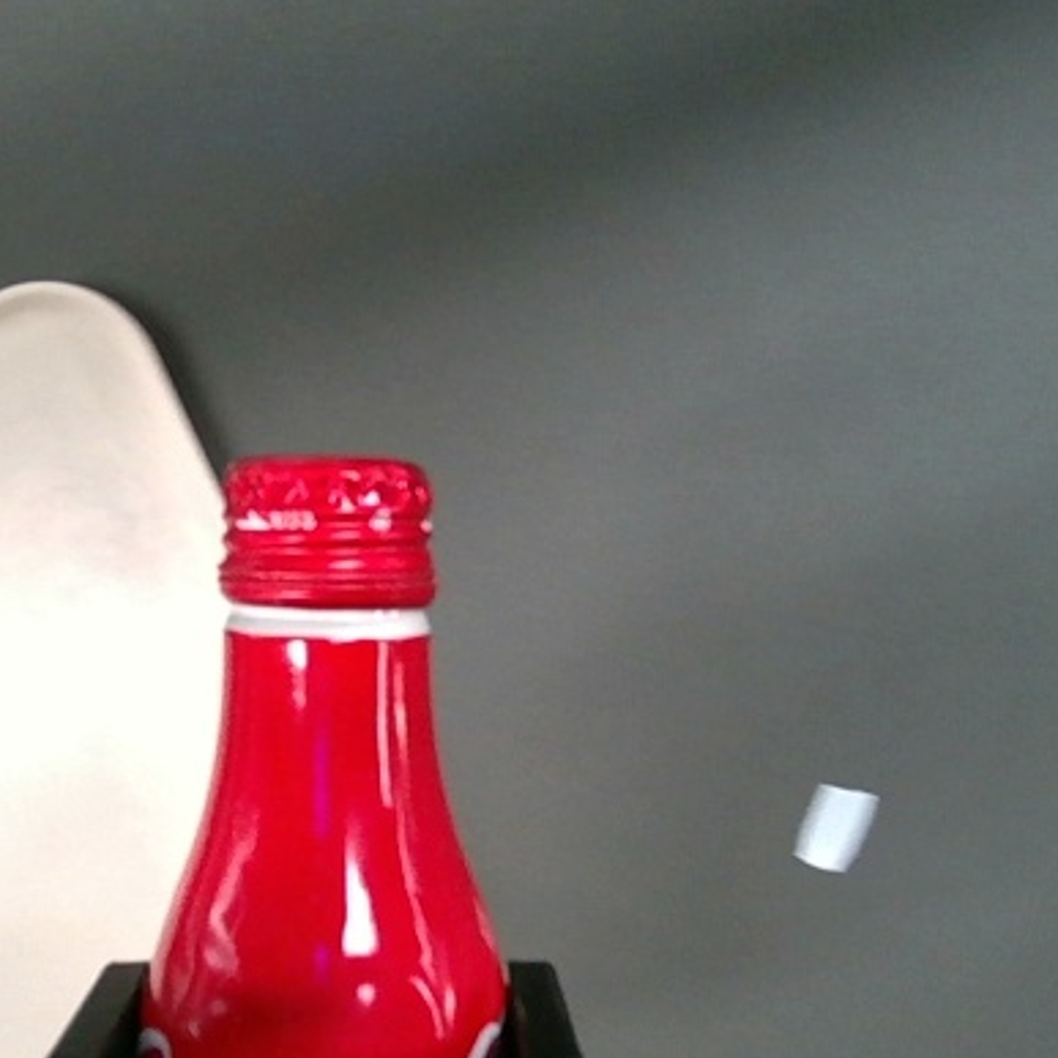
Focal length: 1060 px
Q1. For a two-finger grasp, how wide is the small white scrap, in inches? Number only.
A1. 0.9

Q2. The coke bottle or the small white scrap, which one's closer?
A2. coke bottle

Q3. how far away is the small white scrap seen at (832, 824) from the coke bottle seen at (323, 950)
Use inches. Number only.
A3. 11.4

